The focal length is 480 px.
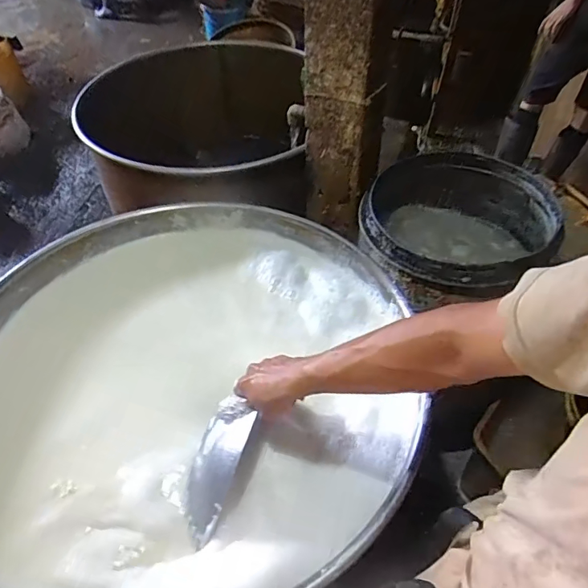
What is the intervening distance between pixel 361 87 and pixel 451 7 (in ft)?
5.01

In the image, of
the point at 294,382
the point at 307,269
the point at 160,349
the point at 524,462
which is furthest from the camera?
the point at 524,462

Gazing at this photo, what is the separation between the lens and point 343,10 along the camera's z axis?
85.0cm

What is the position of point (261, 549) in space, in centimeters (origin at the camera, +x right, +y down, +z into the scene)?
(-4.2, 32.8, 62.3)

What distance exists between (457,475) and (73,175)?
2199 millimetres

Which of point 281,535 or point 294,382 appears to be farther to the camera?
point 281,535

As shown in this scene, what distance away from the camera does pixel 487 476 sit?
138.5 centimetres

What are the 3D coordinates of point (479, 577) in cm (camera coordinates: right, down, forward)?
(14.0, 21.3, 36.5)

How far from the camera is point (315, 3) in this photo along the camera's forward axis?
0.88m

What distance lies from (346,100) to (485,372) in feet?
2.37

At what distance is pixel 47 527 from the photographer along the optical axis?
25.63 inches

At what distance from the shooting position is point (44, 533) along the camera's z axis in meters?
0.65

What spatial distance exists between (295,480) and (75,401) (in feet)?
1.42

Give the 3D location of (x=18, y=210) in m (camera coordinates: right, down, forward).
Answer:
(-1.268, -0.387, 2.234)

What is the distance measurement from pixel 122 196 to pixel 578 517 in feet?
4.11

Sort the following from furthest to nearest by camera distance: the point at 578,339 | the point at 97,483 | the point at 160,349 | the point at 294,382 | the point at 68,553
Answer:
the point at 160,349, the point at 97,483, the point at 68,553, the point at 294,382, the point at 578,339

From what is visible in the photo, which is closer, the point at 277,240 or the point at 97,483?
the point at 97,483

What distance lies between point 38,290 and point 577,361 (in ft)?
2.91

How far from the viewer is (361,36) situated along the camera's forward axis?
88.2 centimetres

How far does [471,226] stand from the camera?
128.8cm

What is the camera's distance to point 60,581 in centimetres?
61.6

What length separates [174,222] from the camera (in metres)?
1.04

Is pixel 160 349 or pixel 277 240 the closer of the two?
pixel 160 349
